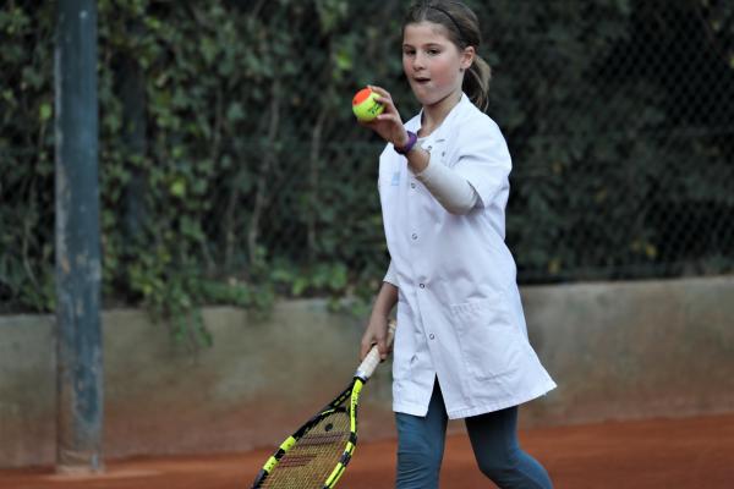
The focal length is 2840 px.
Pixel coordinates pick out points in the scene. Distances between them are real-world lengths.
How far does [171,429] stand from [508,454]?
203 inches

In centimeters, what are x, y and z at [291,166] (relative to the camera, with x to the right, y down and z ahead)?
(-37, -38, 1402)

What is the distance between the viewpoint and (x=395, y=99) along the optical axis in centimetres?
1419

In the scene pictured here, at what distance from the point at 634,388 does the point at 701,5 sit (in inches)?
90.0

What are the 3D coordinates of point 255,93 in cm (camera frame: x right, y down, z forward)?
(-54, -73, 1370)

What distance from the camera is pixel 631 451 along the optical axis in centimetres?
1258

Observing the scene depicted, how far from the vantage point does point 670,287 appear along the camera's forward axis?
14.4 metres

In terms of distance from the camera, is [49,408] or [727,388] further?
[727,388]

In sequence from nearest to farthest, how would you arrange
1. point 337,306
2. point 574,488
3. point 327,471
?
1. point 327,471
2. point 574,488
3. point 337,306

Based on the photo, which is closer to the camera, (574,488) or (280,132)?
(574,488)

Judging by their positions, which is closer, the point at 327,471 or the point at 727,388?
the point at 327,471

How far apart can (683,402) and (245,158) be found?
8.50 ft

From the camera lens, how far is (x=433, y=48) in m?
7.74

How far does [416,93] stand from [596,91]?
7397mm

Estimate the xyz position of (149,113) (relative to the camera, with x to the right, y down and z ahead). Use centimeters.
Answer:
(-101, -61, 1322)

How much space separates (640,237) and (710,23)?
121cm

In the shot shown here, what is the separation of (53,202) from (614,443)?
2.79 meters

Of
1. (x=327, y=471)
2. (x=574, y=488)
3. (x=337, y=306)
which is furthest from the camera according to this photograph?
(x=337, y=306)

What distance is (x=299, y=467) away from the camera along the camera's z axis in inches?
303

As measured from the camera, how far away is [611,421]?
1419cm

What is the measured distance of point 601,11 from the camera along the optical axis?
14984 mm

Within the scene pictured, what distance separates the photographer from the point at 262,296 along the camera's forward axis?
43.2 ft

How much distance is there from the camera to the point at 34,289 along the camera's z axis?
12625 millimetres
